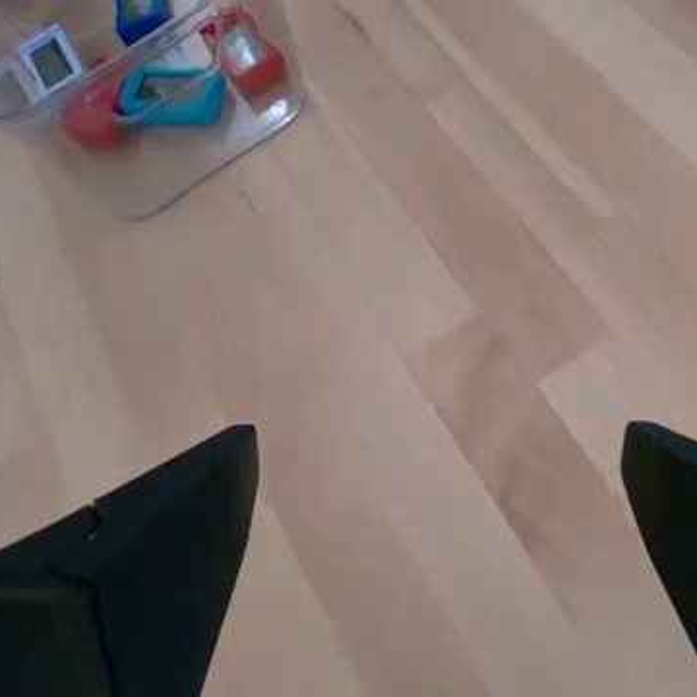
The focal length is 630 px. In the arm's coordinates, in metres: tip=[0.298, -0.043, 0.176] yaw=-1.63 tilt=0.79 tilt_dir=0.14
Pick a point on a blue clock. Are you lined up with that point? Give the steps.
Blue clock: pixel (169, 97)
Spot straight below the gripper: (498, 554)
Gap right in the image: about -0.191 m
Gap up in the image: about 0.284 m
Image right, in the arm's axes = (cos(yaw), sin(yaw)) = (cos(-1.63), sin(-1.63)) = (-0.059, -0.998)
Image up, in the arm's axes = (-sin(yaw), cos(yaw)) = (0.998, -0.059)
Move = gap right * image right + gap up * image up = -0.191 * (-0.059, -0.998) + 0.284 * (0.998, -0.059) = (0.295, 0.174) m
Goal = tip + move = (0.298, -0.043) + (0.295, 0.174) = (0.593, 0.131) m
Distance to move = sqrt(0.295^2 + 0.174^2) = 0.342 m
Lined up (within 0.02 m)? 0.342 >= 0.02, so no
